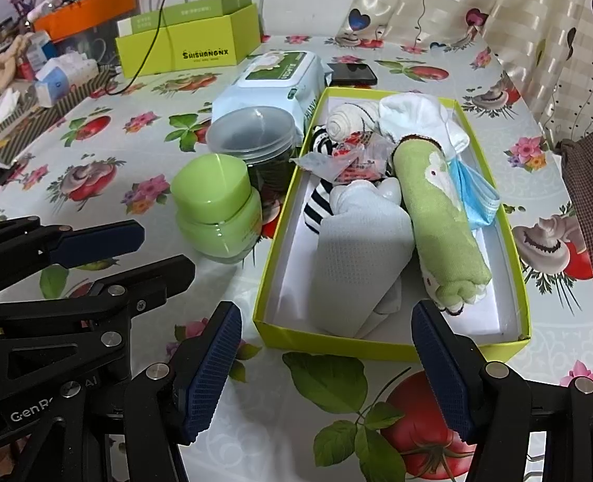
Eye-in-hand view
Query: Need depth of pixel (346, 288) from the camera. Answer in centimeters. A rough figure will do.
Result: 17 centimeters.
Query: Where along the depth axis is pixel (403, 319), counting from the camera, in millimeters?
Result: 185 millimeters.
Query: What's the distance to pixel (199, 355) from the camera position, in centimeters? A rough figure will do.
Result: 9 centimeters.
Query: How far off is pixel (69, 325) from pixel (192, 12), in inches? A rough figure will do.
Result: 22 inches.
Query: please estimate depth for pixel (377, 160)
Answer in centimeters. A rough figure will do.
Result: 21 centimeters.
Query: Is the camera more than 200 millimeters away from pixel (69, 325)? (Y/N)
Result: N.
